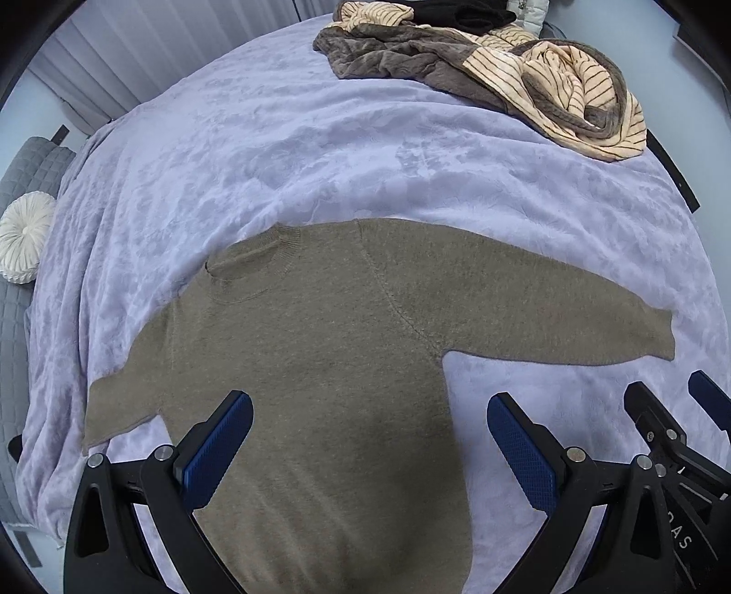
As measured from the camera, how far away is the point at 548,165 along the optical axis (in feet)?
0.988

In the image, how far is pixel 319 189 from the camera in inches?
13.90

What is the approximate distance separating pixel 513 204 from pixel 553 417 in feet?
0.875

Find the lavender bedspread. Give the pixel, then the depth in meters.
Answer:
(297, 151), 0.401 meters

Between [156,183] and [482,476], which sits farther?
[156,183]

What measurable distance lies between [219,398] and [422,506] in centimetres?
28.8

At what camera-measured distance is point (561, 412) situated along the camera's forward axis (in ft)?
0.841

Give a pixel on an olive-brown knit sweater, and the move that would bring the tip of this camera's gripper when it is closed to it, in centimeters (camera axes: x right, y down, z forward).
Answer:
(320, 365), offset (-5.4, 2.9, 18.7)

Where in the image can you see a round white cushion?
(25, 242)

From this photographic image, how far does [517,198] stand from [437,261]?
5.79 inches

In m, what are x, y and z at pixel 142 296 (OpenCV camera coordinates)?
(-0.420, -0.026, 0.401)

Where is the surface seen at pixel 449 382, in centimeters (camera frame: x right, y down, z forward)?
(8.9, 7.9, 29.0)

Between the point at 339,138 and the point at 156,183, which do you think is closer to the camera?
the point at 339,138

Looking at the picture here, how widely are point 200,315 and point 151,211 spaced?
1.124 ft

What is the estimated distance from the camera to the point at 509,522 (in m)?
0.226

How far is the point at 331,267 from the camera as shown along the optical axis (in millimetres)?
340

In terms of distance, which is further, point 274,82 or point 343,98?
point 274,82

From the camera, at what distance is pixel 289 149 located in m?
0.399

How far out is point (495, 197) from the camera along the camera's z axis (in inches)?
12.36

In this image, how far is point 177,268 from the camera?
37.9cm
